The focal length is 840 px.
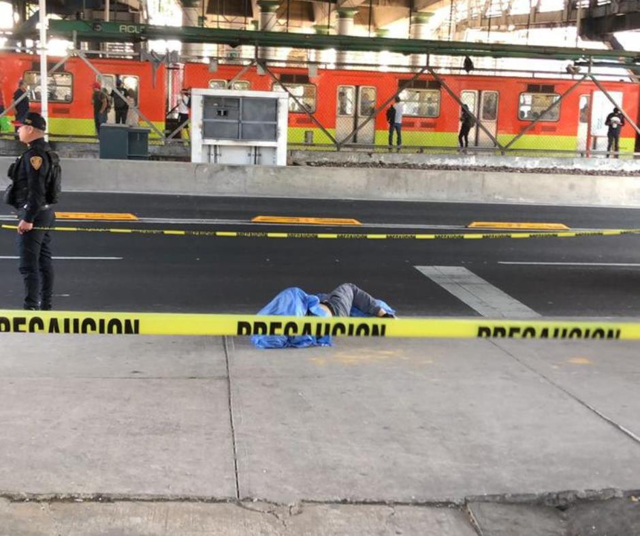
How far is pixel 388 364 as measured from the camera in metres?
6.58

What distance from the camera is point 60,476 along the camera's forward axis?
4.31 m

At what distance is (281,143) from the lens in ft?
65.7

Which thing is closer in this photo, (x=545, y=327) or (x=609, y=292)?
(x=545, y=327)

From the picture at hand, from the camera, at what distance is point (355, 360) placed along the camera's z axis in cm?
668

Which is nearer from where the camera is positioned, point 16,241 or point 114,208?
point 16,241

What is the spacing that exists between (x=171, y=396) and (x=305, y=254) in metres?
6.60

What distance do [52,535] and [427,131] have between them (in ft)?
84.0

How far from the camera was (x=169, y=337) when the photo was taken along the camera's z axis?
7.23 metres

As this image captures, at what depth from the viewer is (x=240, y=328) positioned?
469 cm

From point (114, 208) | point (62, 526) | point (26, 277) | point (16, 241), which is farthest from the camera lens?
point (114, 208)

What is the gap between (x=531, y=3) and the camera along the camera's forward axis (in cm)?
4509

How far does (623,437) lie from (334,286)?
5157mm

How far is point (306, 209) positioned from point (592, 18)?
1068 inches

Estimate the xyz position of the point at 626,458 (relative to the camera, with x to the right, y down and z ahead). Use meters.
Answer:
(1.77, 1.10, 4.83)

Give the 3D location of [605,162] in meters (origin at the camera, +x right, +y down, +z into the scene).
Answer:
(8.58, -3.16, 25.12)

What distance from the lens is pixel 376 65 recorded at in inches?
926

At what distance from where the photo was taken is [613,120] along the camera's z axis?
2733cm

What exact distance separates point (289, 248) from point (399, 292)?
10.2 ft

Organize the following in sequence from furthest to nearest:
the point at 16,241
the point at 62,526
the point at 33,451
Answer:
the point at 16,241, the point at 33,451, the point at 62,526

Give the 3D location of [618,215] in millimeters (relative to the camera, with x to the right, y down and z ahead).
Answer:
(6667, -1163, 18672)

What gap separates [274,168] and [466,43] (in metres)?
7.77

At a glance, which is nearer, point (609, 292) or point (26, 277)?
point (26, 277)
